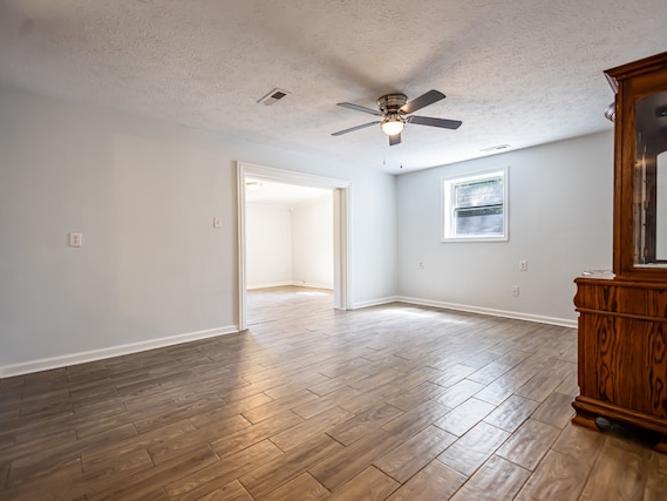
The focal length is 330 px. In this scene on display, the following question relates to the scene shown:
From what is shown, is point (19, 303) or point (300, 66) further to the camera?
point (19, 303)

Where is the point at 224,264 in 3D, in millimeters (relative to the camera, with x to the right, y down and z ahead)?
(-1294, 167, 4030)

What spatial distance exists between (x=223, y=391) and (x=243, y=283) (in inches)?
73.0

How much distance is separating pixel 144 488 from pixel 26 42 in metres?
2.69

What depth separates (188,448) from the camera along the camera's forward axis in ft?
5.80

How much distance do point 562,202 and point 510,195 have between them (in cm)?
65

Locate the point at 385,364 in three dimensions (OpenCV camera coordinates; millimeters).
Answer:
(460, 998, 2915)

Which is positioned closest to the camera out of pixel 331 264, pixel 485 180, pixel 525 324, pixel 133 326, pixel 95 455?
pixel 95 455

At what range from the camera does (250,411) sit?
2.15m

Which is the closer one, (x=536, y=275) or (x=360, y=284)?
(x=536, y=275)

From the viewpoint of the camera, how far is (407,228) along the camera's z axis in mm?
5960

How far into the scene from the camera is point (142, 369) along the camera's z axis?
294 centimetres

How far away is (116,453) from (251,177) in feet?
10.5

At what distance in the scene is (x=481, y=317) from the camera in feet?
15.2

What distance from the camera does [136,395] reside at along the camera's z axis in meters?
2.42

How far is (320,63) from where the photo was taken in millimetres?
2378

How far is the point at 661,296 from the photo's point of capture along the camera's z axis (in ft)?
5.39

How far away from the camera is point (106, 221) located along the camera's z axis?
10.7 feet

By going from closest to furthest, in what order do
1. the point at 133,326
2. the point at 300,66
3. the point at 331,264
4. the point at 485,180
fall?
the point at 300,66 < the point at 133,326 < the point at 485,180 < the point at 331,264

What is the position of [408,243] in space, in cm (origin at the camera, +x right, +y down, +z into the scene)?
(136, -13, 596)

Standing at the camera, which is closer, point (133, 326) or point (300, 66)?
point (300, 66)

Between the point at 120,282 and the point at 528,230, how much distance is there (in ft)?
16.1

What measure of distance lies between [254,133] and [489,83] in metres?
2.48
